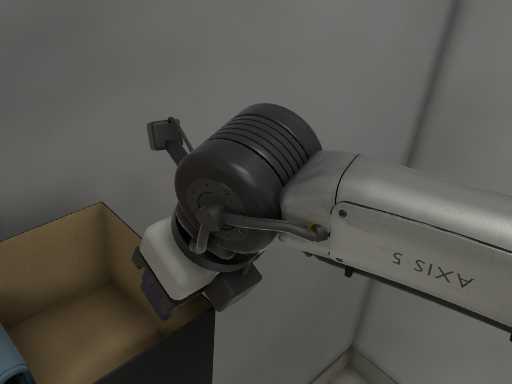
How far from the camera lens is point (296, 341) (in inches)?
47.81

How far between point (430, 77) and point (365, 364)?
953 millimetres

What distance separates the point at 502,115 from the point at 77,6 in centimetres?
84.8

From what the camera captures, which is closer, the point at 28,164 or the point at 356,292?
the point at 28,164

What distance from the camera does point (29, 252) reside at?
0.471m

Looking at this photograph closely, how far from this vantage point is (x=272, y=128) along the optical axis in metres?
0.281

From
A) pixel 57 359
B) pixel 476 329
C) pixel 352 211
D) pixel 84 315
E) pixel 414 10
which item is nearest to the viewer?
pixel 352 211

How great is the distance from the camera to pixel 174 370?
15.81 inches

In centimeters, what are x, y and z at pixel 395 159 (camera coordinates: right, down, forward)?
(32.6, -7.6, 111.1)

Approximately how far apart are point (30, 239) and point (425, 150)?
913 mm

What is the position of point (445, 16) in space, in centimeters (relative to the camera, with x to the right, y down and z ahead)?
(37.9, -35.1, 95.0)

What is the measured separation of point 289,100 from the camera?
724 millimetres

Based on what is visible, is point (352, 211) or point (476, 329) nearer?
point (352, 211)

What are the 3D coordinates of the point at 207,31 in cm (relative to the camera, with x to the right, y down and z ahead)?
(-5.7, -18.7, 55.4)

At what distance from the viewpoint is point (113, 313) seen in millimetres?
526

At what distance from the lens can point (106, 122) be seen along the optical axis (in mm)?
516

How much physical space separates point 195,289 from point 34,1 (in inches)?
11.22

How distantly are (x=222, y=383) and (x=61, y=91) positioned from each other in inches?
30.29

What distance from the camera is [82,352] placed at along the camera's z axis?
48.2cm

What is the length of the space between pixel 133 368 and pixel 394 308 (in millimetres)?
1144

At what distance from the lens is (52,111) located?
1.533 feet

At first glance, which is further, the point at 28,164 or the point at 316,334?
the point at 316,334

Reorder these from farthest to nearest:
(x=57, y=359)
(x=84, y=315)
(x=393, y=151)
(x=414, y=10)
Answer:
(x=393, y=151) > (x=414, y=10) > (x=84, y=315) > (x=57, y=359)
